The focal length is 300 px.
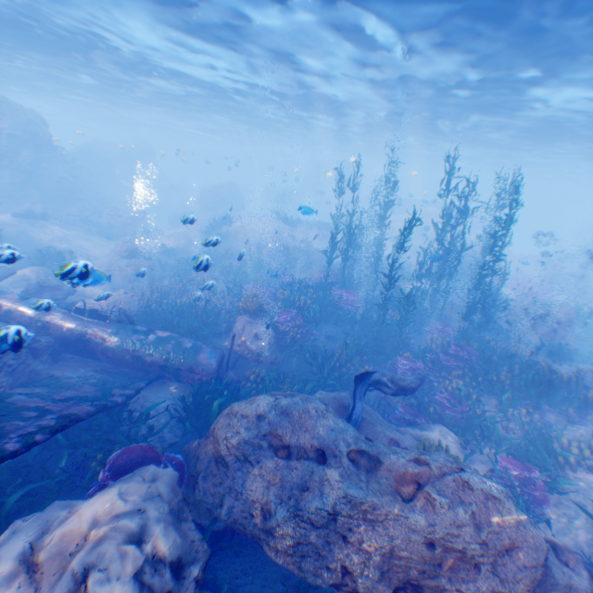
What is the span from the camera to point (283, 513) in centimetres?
497

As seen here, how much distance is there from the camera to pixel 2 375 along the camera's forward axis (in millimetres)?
7316

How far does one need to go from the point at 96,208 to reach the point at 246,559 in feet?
102

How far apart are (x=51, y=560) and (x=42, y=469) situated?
311 centimetres

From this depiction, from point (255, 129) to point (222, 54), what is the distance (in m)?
23.8

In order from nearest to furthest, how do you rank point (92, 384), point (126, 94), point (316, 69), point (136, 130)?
point (92, 384)
point (316, 69)
point (126, 94)
point (136, 130)

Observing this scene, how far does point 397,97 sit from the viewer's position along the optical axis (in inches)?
794

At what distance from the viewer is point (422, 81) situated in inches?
665

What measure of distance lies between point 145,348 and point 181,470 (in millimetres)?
4172

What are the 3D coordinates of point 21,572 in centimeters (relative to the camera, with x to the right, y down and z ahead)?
(-358, 359, 387)

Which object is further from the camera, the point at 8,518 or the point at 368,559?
the point at 8,518

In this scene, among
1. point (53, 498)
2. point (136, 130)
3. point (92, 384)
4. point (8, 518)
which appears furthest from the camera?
point (136, 130)

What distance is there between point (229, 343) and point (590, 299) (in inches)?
1211

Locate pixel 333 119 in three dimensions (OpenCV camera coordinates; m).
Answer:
(3.49, -16.93, 28.30)

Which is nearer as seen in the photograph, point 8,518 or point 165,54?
point 8,518

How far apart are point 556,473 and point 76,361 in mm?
13445

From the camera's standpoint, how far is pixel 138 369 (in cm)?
936

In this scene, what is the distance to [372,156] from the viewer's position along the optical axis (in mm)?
50594

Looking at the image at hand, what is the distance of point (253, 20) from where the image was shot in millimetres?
12805

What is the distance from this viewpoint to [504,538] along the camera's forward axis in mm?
4359

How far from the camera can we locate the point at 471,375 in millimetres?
10156

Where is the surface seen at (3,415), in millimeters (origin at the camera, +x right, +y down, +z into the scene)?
(-5320, 2160, 5379)

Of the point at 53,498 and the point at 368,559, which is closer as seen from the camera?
the point at 368,559
